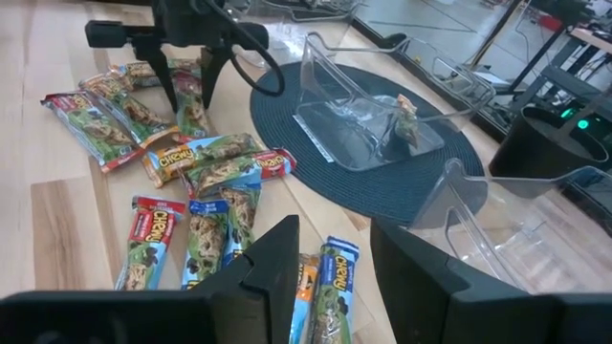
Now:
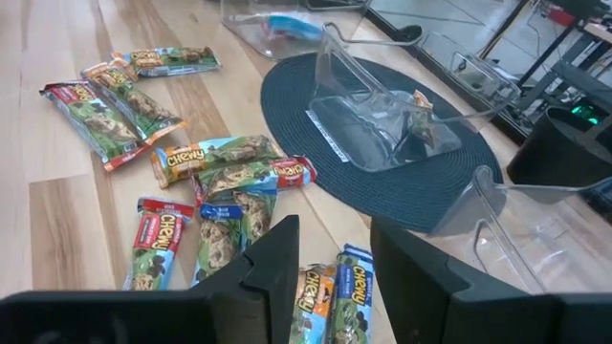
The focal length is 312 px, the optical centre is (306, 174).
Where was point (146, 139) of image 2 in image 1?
[141, 143]
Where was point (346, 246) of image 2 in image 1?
[329, 238]
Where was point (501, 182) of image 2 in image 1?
[483, 178]
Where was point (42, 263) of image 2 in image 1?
[43, 256]
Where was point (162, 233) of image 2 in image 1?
[155, 228]
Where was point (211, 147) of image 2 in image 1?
[199, 146]
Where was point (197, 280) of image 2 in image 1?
[188, 269]
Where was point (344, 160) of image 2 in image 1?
[330, 160]
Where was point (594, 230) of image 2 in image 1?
[573, 222]
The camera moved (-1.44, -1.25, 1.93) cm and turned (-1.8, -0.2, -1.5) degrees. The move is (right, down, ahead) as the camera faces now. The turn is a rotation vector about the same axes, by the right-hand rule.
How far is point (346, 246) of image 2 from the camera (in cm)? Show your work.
Match in image 1: (329, 238)
Lens distortion: small
With the camera's turn undone = (329, 238) rotated by (1.8, 0.2, 1.5) degrees = (328, 228)
Shift in x = 328 − 346 = -18 px
Pixels from centre = 328 − 306 = 22 px
Depth = (focal length × move right − pixels from centre × move ahead) ÷ shift = (312 × (-1.44) − 22 × 1.93) ÷ (-18) = (-449.28 − 42.46) ÷ (-18) = -491.74 ÷ (-18) = 27.3 cm
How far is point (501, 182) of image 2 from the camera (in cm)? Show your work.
Match in image 1: (483, 178)
Lens distortion: small
With the camera's turn undone = (483, 178) rotated by (1.8, 0.2, 1.5) degrees = (484, 173)
Shift in x = 484 − 501 = -17 px
Pixels from centre = 484 − 306 = 178 px
Depth = (focal length × move right − pixels from centre × move ahead) ÷ shift = (312 × (-1.44) − 178 × 1.93) ÷ (-17) = (-449.28 − 343.54) ÷ (-17) = -792.82 ÷ (-17) = 46.6 cm
